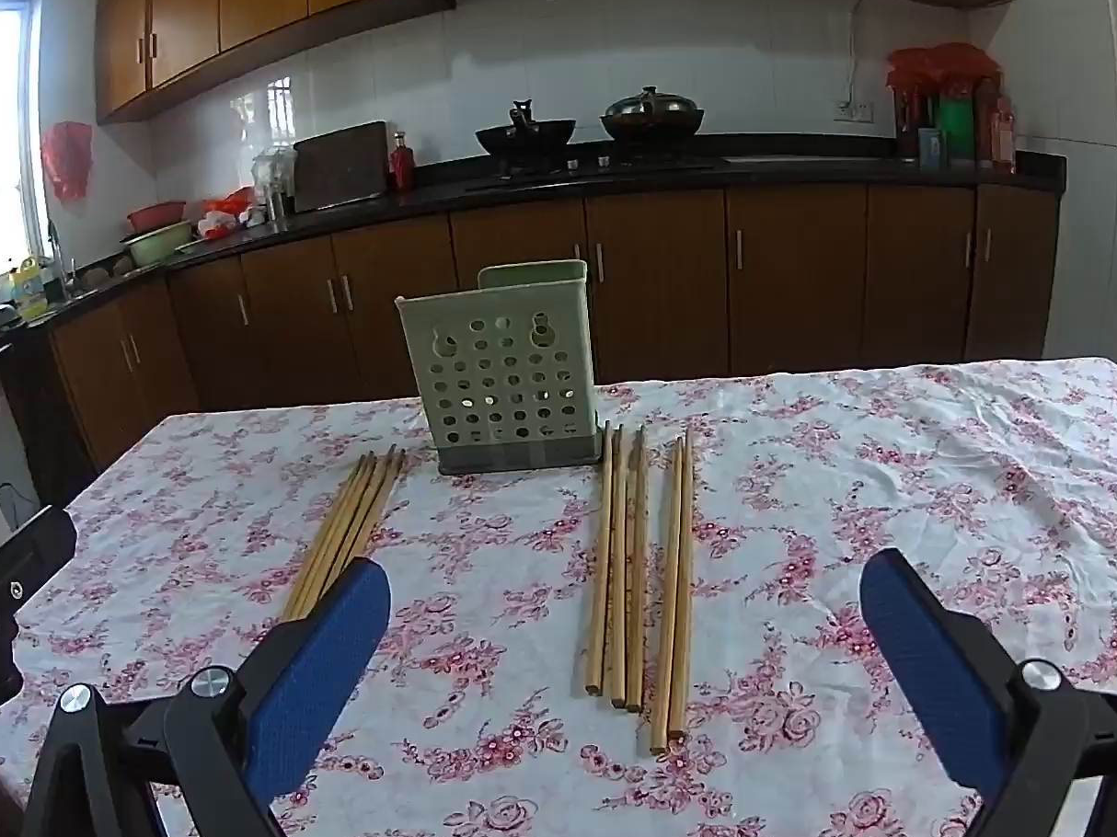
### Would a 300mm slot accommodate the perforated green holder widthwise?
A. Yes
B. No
A

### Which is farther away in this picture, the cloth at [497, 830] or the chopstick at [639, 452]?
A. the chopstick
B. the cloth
A

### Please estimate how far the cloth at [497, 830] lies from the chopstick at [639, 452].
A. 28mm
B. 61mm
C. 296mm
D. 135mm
C

